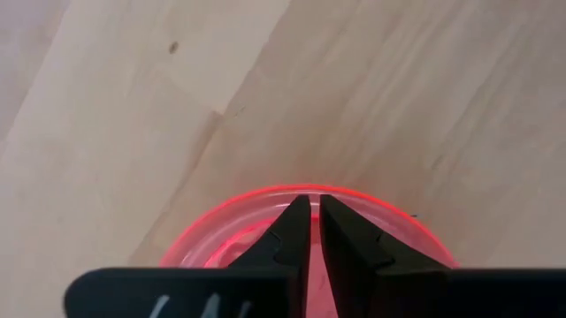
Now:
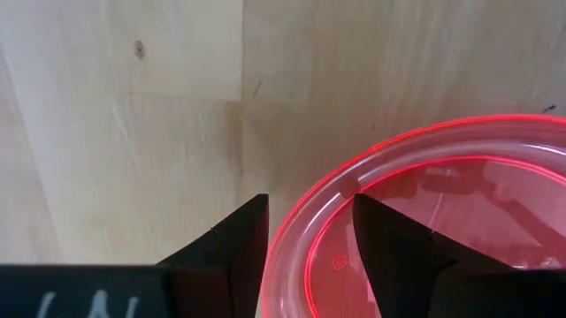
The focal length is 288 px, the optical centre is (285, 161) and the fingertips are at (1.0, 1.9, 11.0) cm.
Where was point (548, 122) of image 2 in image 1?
[410, 221]
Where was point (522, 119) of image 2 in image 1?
[396, 212]
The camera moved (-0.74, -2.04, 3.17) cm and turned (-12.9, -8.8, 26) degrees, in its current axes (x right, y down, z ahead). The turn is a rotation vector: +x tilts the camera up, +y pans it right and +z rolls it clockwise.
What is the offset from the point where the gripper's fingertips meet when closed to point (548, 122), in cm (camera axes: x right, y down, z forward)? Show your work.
In image 1: (410, 221)
Lens distortion: small
With the camera's turn undone = (410, 221) rotated by (12.9, 8.8, -26) degrees = (466, 83)
Disparity in x = 466 - 548 = -82 px
Pixels from centre = 466 - 285 = 181 px
Depth = (focal length * move right - pixels from centre * move ahead) / disparity = (288 * (-0.74) - 181 * 3.17) / (-82) = (-213.12 - 573.77) / (-82) = -786.89 / (-82) = 9.6 cm
Right of the camera = (x - centre x) * depth / focal length = (548 - 285) * 9.6 / 288 = 8.8 cm
Down from the camera = (y - centre y) * depth / focal length = (122 - 161) * 9.6 / 288 = -1.3 cm
Offset = (right, down, depth) - fingertips = (8.8, -1.3, 9.6) - (1.0, 1.9, 11.0) = (7.8, -3.2, -1.4) cm
Would closing now pinch that exact spot? no
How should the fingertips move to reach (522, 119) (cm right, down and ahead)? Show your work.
In image 1: (396, 212)
Lens distortion: small
With the camera's turn undone = (396, 212) rotated by (12.9, 8.8, -26) degrees = (447, 81)
Disparity in x = 447 - 522 = -75 px
Pixels from centre = 447 - 285 = 162 px
Depth = (focal length * move right - pixels from centre * move ahead) / disparity = (288 * (-0.74) - 162 * 3.17) / (-75) = (-213.12 - 513.54) / (-75) = -726.66 / (-75) = 9.7 cm
Right of the camera = (x - centre x) * depth / focal length = (522 - 285) * 9.7 / 288 = 8.0 cm
Down from the camera = (y - centre y) * depth / focal length = (119 - 161) * 9.7 / 288 = -1.4 cm
Offset = (right, down, depth) - fingertips = (8.0, -1.4, 9.7) - (1.0, 1.9, 11.0) = (7.0, -3.3, -1.3) cm
Would closing now pinch that exact spot? no
